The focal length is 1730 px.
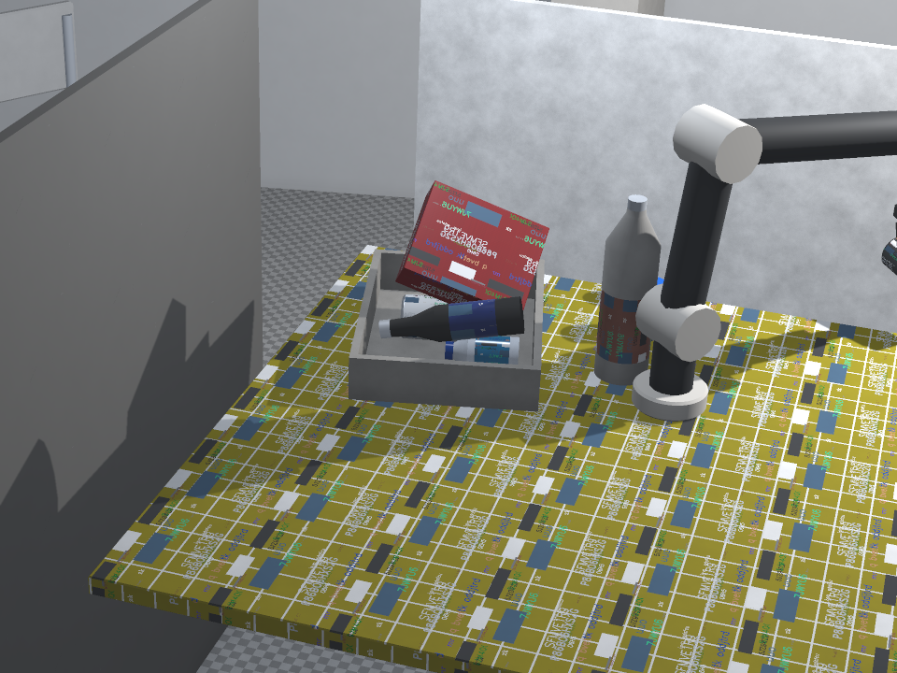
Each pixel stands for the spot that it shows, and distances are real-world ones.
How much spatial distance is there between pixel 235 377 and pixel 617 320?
0.88 metres

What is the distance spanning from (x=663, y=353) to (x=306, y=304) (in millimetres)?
2227

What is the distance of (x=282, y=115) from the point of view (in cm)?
536.6

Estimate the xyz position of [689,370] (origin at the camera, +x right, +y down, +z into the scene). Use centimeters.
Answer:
(37.6, 5.3, 269.6)

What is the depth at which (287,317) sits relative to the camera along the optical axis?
4709 mm

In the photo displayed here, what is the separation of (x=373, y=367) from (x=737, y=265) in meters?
0.99

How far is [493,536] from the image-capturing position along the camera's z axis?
2.41 meters

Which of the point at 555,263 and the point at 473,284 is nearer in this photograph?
the point at 473,284

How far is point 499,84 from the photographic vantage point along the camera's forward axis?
11.055 ft

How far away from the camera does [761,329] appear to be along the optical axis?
2994 millimetres

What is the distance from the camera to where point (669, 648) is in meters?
2.20

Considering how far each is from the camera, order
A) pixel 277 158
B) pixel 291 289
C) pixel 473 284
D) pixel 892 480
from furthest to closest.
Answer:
1. pixel 277 158
2. pixel 291 289
3. pixel 473 284
4. pixel 892 480

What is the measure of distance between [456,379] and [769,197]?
3.021 ft

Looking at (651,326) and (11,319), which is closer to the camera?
(11,319)

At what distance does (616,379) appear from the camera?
110.08 inches

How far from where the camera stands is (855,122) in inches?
103.71

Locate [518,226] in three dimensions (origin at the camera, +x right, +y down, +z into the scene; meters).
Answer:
(0.116, -0.183, 2.876)
